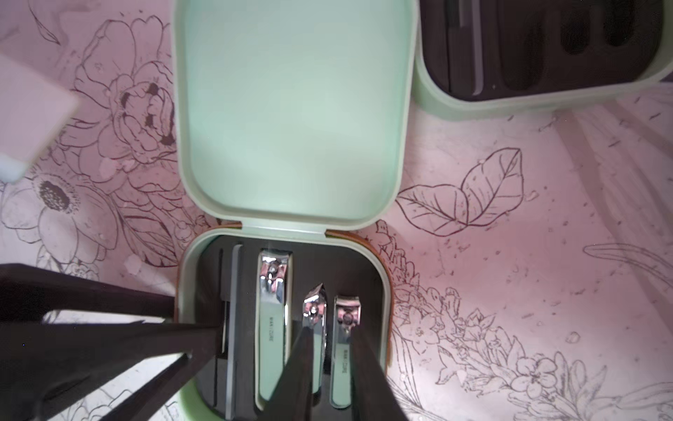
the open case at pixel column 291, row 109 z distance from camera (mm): 111
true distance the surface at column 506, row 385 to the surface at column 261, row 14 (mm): 210
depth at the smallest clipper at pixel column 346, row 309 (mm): 117
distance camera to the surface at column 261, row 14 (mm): 105
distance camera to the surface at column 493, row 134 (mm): 120
